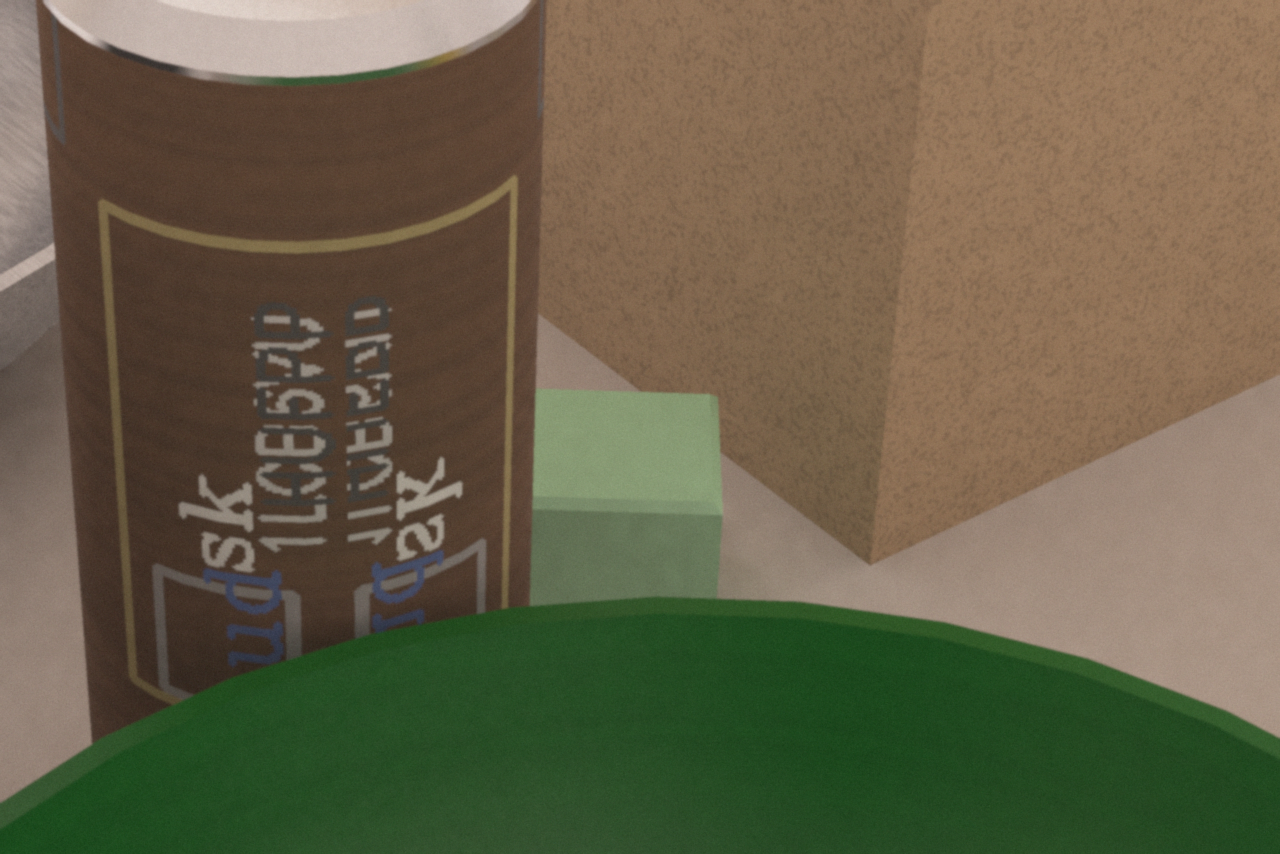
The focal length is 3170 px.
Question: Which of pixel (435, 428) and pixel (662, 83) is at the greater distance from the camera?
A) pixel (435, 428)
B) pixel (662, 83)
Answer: B)

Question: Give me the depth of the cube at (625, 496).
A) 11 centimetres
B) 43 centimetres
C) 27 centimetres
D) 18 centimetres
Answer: B)

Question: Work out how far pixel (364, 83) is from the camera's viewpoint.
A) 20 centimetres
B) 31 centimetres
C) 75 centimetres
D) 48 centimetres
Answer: B)

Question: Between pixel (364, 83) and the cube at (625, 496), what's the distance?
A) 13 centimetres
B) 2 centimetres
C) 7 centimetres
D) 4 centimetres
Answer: A)

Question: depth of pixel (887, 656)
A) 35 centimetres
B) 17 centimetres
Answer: A)

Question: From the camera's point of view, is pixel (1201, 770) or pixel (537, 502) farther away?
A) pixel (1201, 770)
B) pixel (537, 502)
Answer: B)

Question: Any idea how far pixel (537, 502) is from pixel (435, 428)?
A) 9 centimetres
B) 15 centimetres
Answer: A)

